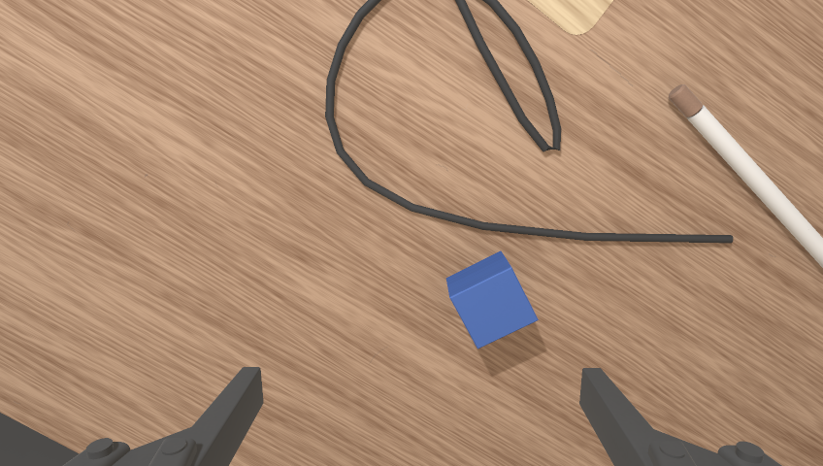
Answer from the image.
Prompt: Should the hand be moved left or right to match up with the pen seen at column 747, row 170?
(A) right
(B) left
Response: (A)

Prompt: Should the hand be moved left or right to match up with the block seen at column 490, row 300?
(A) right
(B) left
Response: (A)

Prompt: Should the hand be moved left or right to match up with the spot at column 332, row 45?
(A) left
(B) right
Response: (A)

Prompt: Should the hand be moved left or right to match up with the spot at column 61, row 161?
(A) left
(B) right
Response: (A)

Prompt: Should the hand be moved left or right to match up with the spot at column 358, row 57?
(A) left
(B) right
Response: (A)

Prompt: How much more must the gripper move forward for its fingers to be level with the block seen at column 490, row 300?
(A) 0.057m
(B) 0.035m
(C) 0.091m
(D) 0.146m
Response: (C)

